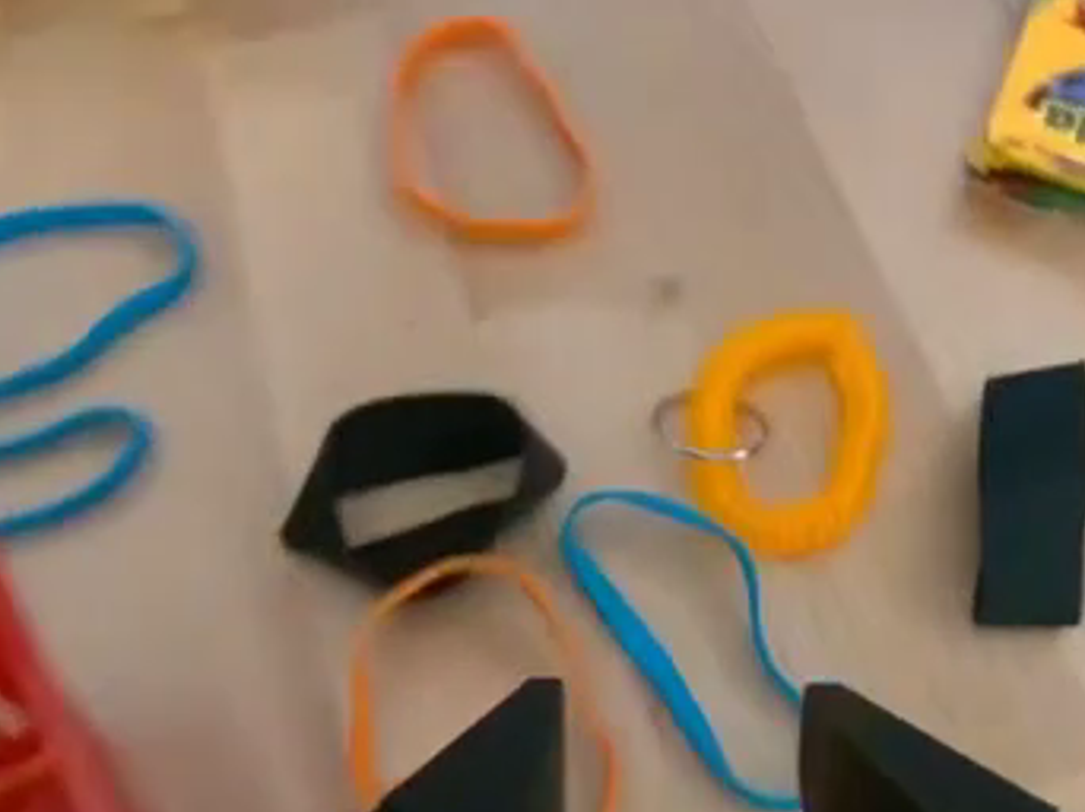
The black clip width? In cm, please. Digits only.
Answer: 3.3
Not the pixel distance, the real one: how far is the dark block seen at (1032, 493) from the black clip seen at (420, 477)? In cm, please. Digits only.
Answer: 12.2
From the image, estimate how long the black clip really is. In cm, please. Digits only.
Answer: 5.3
